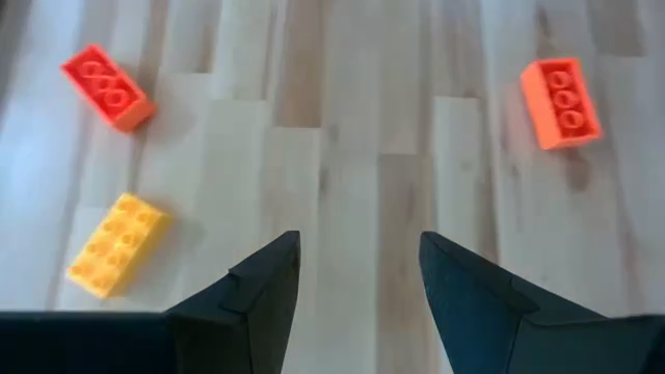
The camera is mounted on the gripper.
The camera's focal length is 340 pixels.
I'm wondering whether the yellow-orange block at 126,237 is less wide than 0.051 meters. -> Yes
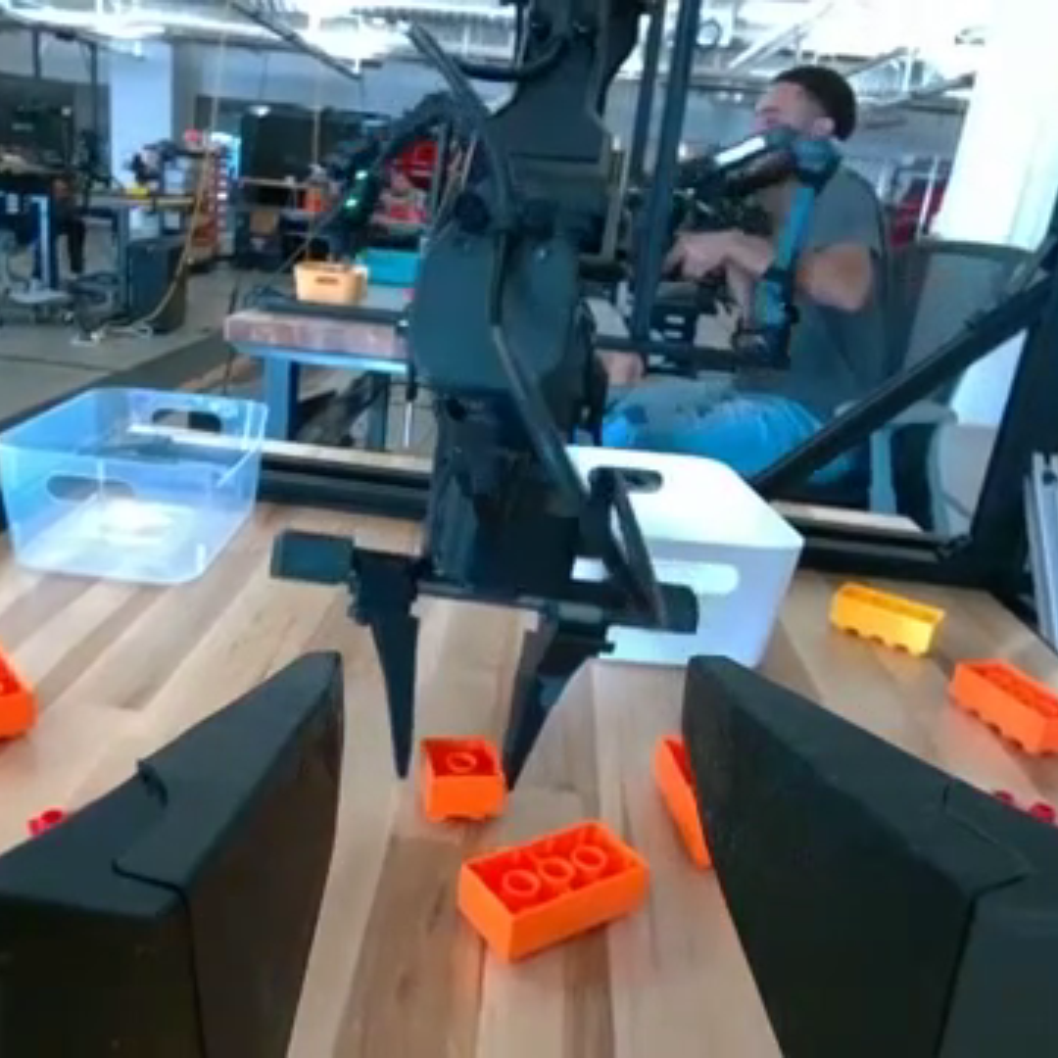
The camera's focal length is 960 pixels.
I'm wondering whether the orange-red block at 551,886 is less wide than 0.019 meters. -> No
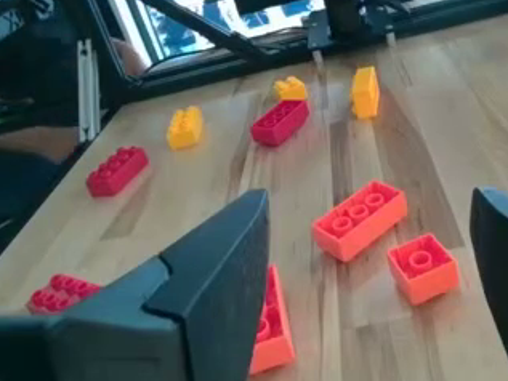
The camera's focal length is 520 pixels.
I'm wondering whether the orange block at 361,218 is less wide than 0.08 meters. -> Yes
